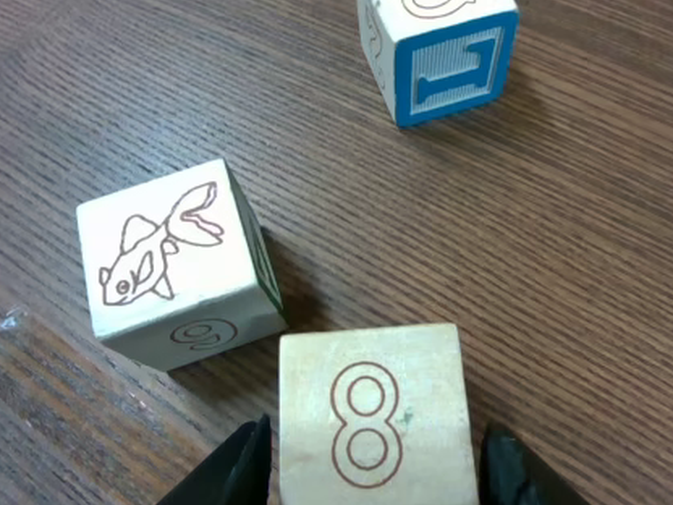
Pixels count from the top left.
The surface at (324,297) has a depth from the camera of 4.8 inches.
The camera's distance to the surface at (427,424) comes out to 3.2 inches.
The camera's distance to the surface at (246,475) comes out to 3.1 inches.
Comparing how far the surface at (389,115) and the surface at (533,356) are from the camera, the nearer is the surface at (533,356).
